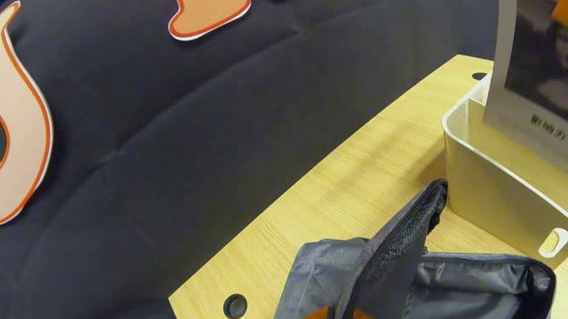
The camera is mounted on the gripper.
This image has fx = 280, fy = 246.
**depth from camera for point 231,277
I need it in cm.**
48.9

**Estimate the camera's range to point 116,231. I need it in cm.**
37.5

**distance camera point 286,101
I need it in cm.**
47.1

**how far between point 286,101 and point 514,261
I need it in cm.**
44.4

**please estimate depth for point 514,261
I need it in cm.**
22.4

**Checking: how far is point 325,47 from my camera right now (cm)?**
45.9

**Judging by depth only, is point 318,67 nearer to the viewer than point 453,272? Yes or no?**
no

